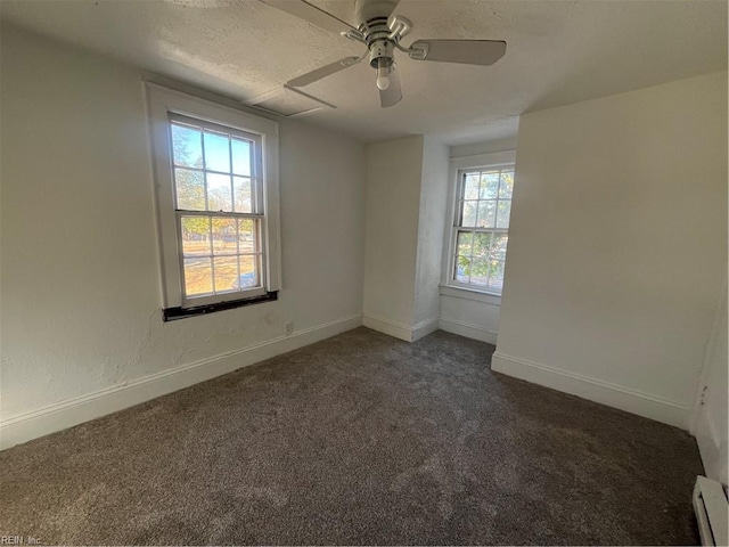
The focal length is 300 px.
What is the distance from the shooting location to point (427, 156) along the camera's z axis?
3238 millimetres

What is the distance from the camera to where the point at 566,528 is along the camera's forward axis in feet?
4.46

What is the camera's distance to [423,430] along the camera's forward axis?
1990 millimetres

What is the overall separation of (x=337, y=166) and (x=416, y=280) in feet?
4.99

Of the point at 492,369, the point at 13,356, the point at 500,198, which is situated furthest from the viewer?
the point at 500,198

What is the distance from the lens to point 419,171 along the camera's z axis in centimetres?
322

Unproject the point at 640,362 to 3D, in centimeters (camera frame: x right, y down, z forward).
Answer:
(196, 63, 215)

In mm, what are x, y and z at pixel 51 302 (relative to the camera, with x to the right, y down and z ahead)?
(-1853, 172, 1801)

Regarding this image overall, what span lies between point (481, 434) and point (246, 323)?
207cm

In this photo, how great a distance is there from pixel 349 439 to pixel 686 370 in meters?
2.27

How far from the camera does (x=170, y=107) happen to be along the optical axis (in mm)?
2082

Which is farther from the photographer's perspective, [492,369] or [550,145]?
[492,369]

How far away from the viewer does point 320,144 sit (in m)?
3.11

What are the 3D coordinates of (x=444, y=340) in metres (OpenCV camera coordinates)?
(0.93, 0.77, 3.53)

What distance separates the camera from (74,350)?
1.91 metres

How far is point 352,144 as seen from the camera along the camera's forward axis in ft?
11.3

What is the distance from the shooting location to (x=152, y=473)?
62.7 inches

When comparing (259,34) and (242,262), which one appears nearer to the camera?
(259,34)

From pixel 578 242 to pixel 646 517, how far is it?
1.67 m

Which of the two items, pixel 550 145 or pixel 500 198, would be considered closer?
pixel 550 145

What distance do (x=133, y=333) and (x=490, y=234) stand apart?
11.3 ft

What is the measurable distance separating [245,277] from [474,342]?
2.56 metres

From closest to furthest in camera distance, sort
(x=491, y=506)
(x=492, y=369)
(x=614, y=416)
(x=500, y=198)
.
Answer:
1. (x=491, y=506)
2. (x=614, y=416)
3. (x=492, y=369)
4. (x=500, y=198)
